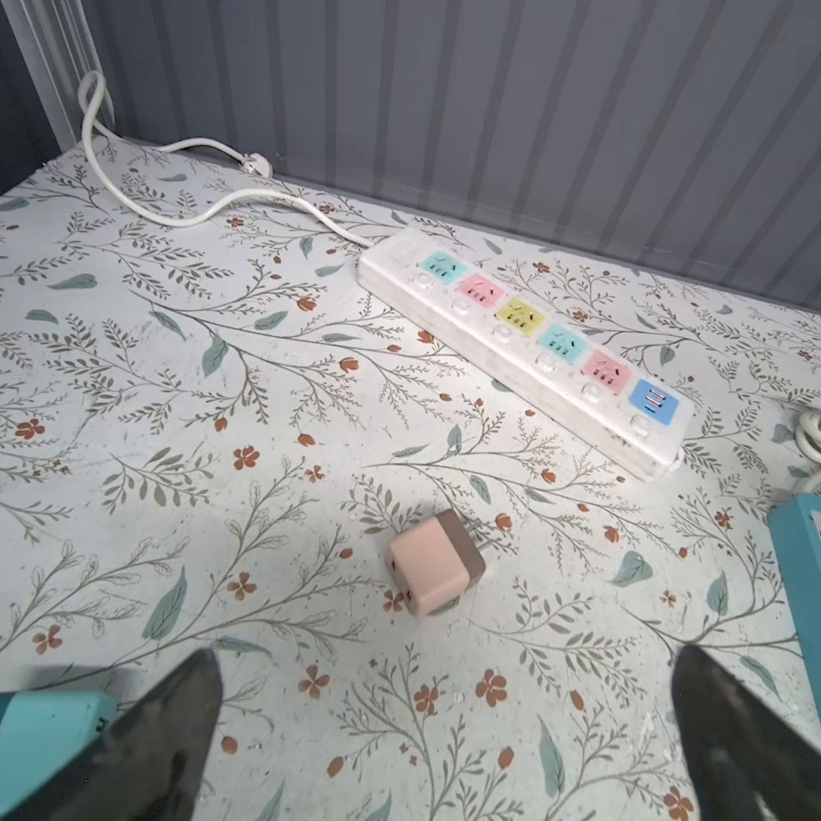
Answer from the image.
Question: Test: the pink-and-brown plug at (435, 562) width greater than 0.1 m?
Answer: Nope.

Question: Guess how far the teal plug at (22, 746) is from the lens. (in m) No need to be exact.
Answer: 0.18

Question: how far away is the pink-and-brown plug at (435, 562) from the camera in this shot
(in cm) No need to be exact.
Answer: 26

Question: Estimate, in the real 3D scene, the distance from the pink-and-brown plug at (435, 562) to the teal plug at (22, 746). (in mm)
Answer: 181

